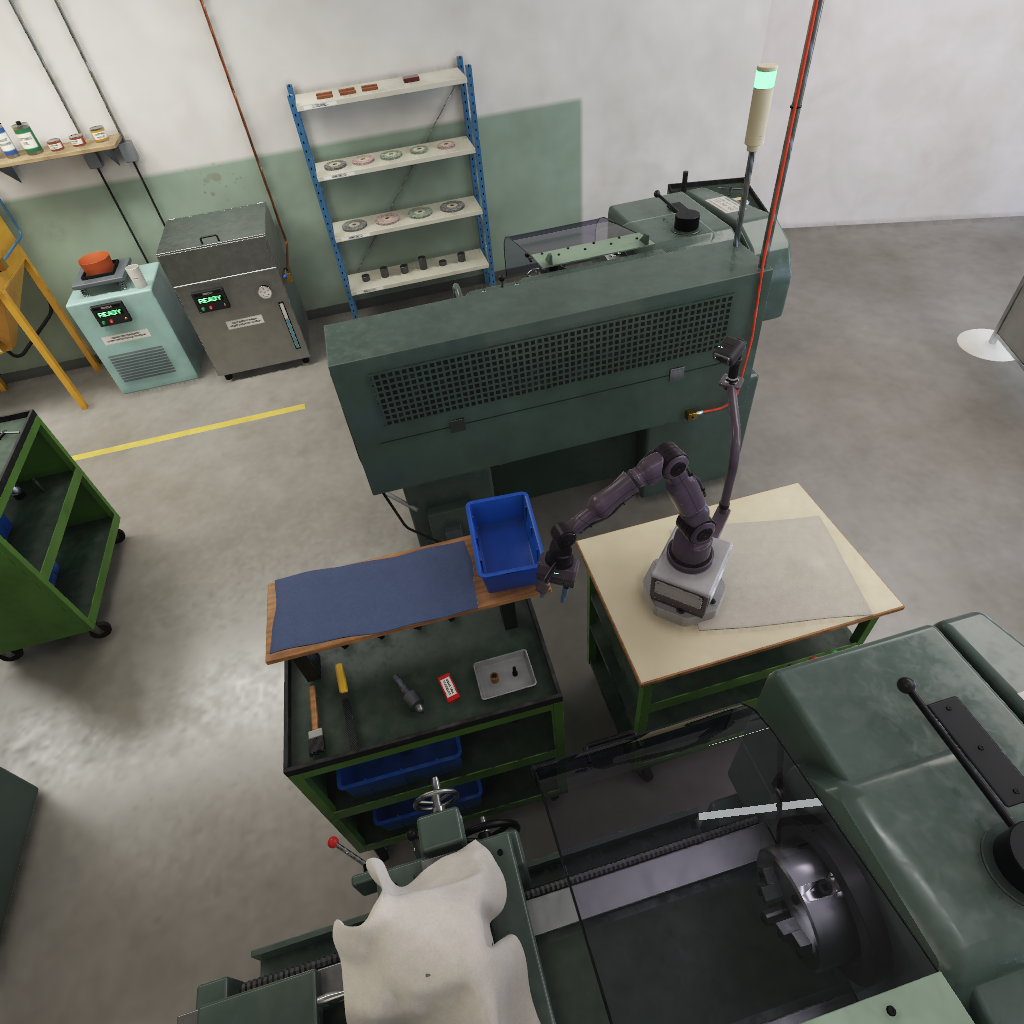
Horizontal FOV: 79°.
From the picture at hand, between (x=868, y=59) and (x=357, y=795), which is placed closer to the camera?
(x=357, y=795)

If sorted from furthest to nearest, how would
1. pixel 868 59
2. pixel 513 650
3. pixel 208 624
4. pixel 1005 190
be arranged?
pixel 1005 190, pixel 868 59, pixel 208 624, pixel 513 650

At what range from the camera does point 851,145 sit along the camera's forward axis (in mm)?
4893

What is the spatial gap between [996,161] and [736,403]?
5055 millimetres

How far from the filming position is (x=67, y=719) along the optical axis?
2.753m

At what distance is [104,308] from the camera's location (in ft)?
13.213

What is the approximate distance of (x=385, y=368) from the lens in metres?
2.095

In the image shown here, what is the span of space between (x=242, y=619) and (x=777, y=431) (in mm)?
3093

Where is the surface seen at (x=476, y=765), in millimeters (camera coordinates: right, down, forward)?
(-112, 799, 1961)

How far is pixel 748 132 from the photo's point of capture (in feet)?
6.809

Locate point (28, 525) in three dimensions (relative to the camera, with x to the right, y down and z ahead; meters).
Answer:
(-2.256, 0.063, 2.902)

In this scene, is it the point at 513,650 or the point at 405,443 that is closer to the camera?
the point at 513,650

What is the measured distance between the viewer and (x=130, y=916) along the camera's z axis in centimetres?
220.1

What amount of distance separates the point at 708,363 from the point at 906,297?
10.054 feet

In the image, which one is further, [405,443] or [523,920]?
[405,443]

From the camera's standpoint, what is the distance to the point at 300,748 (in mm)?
1691

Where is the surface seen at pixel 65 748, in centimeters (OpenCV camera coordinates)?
(-190.9, 101.1, 265.9)

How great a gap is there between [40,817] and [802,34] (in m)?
6.358

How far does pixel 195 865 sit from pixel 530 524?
1.840 meters

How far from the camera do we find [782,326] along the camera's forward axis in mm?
4365

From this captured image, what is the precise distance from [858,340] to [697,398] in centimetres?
235.9

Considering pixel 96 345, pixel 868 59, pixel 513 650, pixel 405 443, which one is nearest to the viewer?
pixel 513 650

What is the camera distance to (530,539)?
5.928 feet
